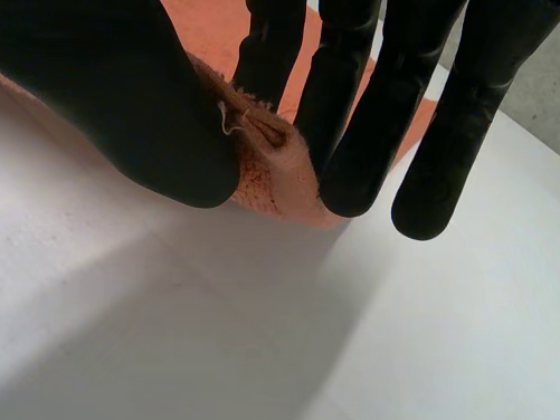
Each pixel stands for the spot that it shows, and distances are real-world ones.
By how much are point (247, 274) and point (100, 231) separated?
0.279ft

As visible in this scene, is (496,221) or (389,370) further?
(496,221)

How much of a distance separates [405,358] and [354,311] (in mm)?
40

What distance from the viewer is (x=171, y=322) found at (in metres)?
0.224

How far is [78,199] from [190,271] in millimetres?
77

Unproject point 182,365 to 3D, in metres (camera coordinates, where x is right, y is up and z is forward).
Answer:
(-0.047, -0.076, 0.212)

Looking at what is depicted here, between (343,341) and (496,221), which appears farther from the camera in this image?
(496,221)

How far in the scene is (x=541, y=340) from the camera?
0.315 metres

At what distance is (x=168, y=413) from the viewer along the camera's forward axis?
0.649ft

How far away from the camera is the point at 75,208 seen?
9.74 inches

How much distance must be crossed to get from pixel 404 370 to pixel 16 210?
9.23 inches

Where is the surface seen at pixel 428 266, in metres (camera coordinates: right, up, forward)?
(0.107, -0.041, 0.316)

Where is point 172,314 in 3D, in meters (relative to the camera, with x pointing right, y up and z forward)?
(-0.055, -0.054, 0.227)

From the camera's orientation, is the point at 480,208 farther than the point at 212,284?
Yes

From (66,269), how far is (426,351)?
212mm

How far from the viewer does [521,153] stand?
1.704ft

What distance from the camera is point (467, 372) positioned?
271 millimetres

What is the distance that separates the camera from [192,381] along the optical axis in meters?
0.210

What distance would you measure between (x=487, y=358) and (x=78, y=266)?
10.14 inches

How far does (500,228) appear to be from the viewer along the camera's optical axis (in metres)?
0.389

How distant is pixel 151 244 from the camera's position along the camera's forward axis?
248 mm
